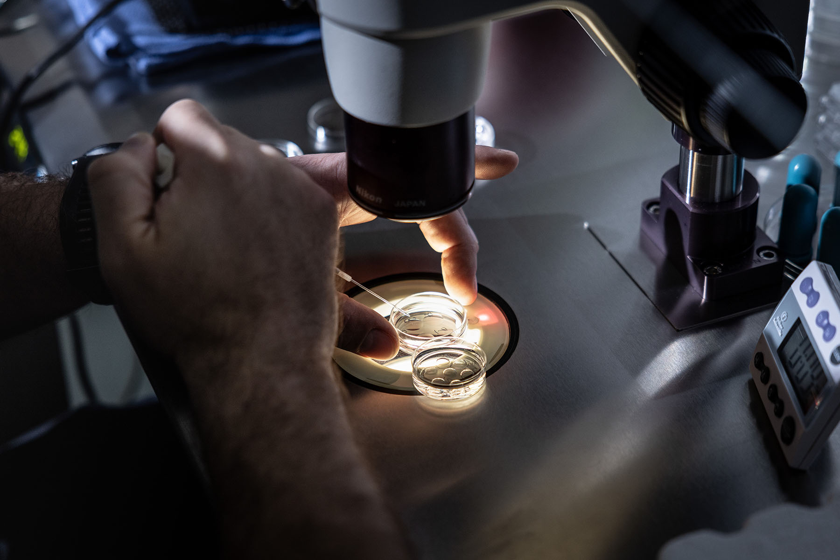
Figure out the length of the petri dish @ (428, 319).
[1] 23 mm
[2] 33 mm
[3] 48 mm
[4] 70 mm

[2]

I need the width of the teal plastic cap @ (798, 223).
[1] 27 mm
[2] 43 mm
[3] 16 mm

[3]

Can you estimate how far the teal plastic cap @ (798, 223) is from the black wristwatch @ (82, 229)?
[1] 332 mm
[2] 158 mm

[1]

